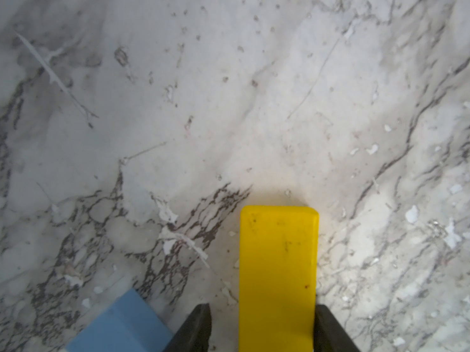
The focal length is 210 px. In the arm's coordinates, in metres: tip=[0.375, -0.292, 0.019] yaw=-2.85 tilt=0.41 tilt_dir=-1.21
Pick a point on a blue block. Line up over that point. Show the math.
Blue block: pixel (115, 349)
Spot straight below the gripper: (259, 313)
Error right in the image ≈ -0.059 m
Error up in the image ≈ -0.007 m
Image right, in the arm's axes = (cos(yaw), sin(yaw)) = (cos(-2.85), sin(-2.85)) = (-0.958, -0.287)
Image up, in the arm's axes = (-sin(yaw), cos(yaw)) = (0.287, -0.958)
Move = error right * image right + error up * image up = -0.059 * (-0.958, -0.287) + (-0.007) * (0.287, -0.958) = (0.055, 0.024) m
Goal = tip + move = (0.375, -0.292) + (0.055, 0.024) = (0.430, -0.268) m
Distance to move = sqrt(0.055^2 + 0.024^2) = 0.060 m
Lined up to begin with (within 0.02 m)? 0.060 >= 0.02, so no
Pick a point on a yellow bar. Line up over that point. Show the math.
Yellow bar: pixel (278, 237)
Spot straight below the gripper: (259, 313)
Error right in the image ≈ 0.008 m
Error up in the image ≈ 0.036 m
Image right, in the arm's axes = (cos(yaw), sin(yaw)) = (cos(-2.85), sin(-2.85)) = (-0.958, -0.287)
Image up, in the arm's axes = (-sin(yaw), cos(yaw)) = (0.287, -0.958)
Move = error right * image right + error up * image up = 0.008 * (-0.958, -0.287) + 0.036 * (0.287, -0.958) = (0.003, -0.037) m
Goal = tip + move = (0.375, -0.292) + (0.003, -0.037) = (0.378, -0.329) m
Distance to move = sqrt(0.003^2 + (-0.037)^2) = 0.037 m
Lined up to begin with (within 0.02 m)? 0.037 >= 0.02, so no
